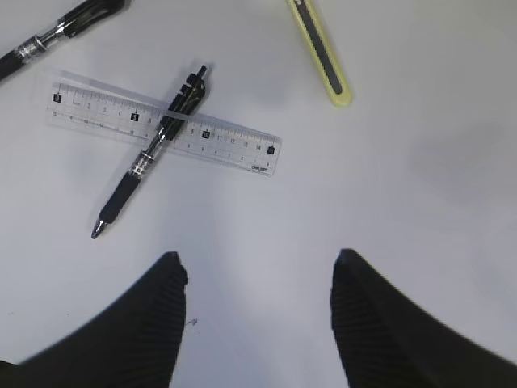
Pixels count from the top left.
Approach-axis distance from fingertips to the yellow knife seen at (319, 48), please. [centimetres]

approximately 19.8 centimetres

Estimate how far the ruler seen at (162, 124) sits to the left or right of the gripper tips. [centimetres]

left: 6.3 centimetres

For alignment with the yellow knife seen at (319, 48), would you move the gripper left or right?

right

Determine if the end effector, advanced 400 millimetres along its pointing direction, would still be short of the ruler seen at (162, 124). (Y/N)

N

